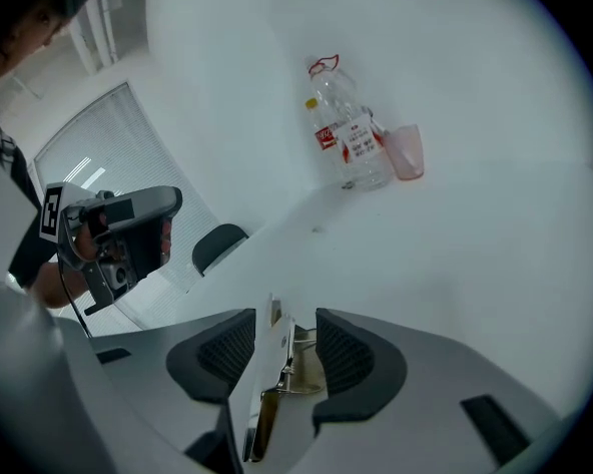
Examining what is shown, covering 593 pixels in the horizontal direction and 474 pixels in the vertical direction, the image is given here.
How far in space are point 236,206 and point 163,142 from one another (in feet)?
2.608

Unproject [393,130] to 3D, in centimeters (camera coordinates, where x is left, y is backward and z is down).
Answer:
(-20.8, -25.3, -22.3)

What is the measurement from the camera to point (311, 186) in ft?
1.829

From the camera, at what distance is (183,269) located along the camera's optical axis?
1.010 meters

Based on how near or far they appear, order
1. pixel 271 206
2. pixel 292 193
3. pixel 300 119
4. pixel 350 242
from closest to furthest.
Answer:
1. pixel 350 242
2. pixel 300 119
3. pixel 292 193
4. pixel 271 206

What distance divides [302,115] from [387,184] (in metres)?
0.298

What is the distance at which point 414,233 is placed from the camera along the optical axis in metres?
0.167

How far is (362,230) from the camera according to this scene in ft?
0.753

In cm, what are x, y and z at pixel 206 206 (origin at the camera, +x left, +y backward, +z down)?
(70.6, -106.5, -23.9)

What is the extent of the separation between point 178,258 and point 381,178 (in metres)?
1.336

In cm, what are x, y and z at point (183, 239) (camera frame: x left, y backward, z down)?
(87.7, -100.1, 1.7)

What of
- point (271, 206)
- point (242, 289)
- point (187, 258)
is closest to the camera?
point (242, 289)

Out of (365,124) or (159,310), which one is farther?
(159,310)

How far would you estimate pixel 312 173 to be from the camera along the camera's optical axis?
510mm

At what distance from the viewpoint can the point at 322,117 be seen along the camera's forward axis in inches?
12.32

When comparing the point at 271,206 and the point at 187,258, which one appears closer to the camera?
the point at 271,206

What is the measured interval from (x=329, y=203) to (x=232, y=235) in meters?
0.913

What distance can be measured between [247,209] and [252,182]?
29.3cm

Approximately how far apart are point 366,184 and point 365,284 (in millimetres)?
260

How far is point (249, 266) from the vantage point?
1.087ft

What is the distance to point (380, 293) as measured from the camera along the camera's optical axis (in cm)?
13.8

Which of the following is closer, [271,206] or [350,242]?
[350,242]

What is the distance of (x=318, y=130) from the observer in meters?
0.330
